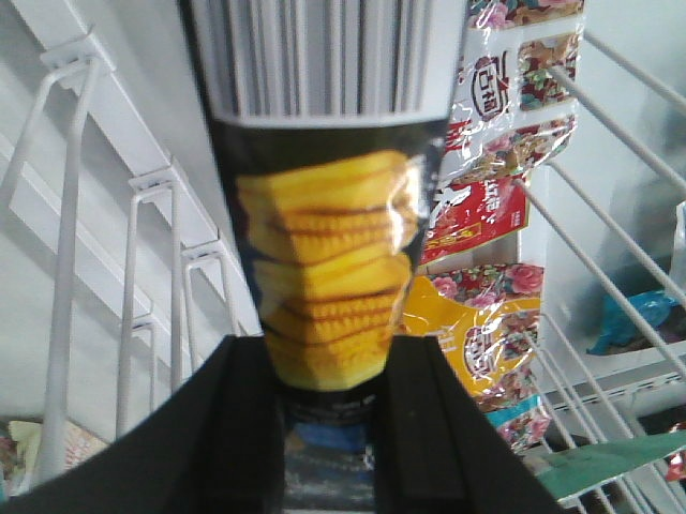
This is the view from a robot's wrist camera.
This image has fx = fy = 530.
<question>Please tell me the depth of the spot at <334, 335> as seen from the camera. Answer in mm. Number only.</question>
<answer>82</answer>
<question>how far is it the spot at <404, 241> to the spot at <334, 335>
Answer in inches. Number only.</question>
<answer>0.7</answer>
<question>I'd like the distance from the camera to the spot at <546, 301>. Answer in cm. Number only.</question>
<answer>66.1</answer>
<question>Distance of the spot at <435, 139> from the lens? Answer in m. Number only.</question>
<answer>0.072</answer>
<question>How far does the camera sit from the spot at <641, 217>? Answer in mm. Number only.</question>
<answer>582</answer>
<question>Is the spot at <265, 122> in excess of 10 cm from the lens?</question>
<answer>no</answer>
